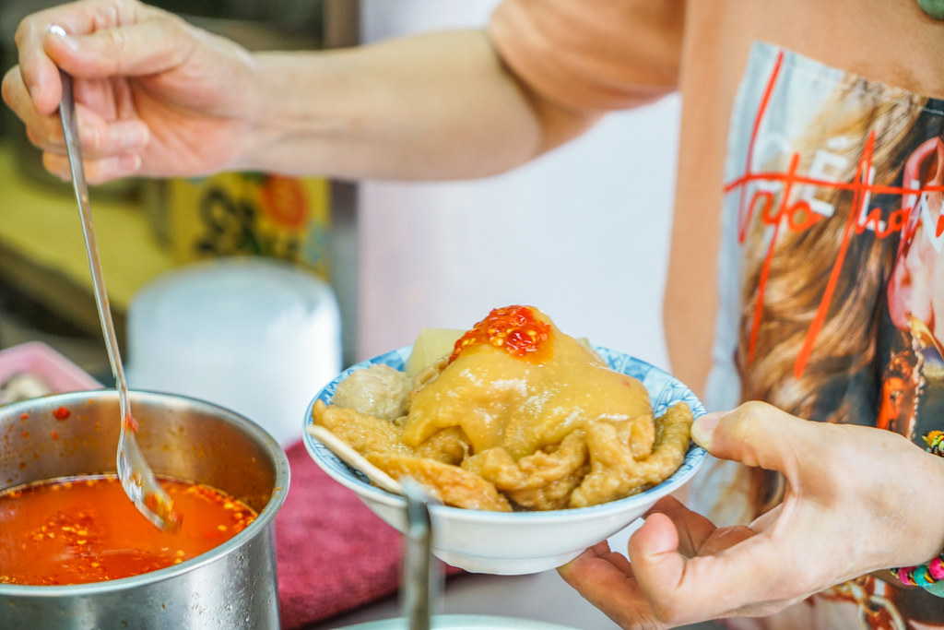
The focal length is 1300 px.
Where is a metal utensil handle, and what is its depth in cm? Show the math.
Location: (90, 234)
Edge pixels: (60, 70), (122, 424)
Span in the image = √((122 - 60)² + (424 - 70)²) = 359 px
Physical span ≈ 14.9 cm
Distance = focal length × physical span / span in the image = 1300 × 14.9 / 359 = 54.0 cm
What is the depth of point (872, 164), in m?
0.57
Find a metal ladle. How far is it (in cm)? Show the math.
Location: (126, 442)
Edge pixels: (54, 27), (157, 525)
Span in the image = √((157 - 54)² + (525 - 27)²) = 509 px
Physical span ≈ 20.9 cm
Distance = focal length × physical span / span in the image = 1300 × 20.9 / 509 = 53.4 cm
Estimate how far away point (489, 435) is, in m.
0.49
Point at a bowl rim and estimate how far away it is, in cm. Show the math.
Location: (492, 516)
Edge pixels: (305, 447), (704, 459)
Span in the image = √((704 - 305)² + (459 - 447)²) = 399 px
Physical span ≈ 14.1 cm
Distance = focal length × physical span / span in the image = 1300 × 14.1 / 399 = 45.9 cm
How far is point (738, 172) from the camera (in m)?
0.65
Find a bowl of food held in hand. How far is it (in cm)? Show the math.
Location: (511, 439)
Edge pixels: (307, 425), (703, 450)
Span in the image = √((703 - 307)² + (450 - 425)²) = 397 px
Physical span ≈ 14.9 cm
Distance = focal length × physical span / span in the image = 1300 × 14.9 / 397 = 48.8 cm
